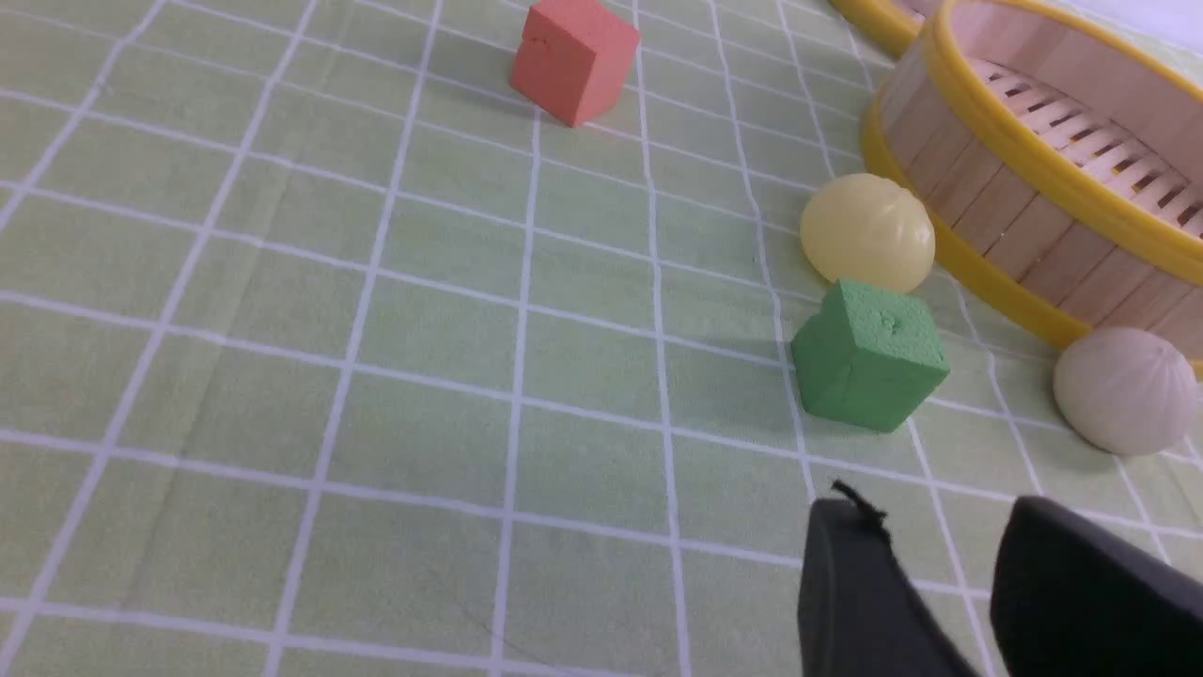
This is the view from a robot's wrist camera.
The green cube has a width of five centimetres.
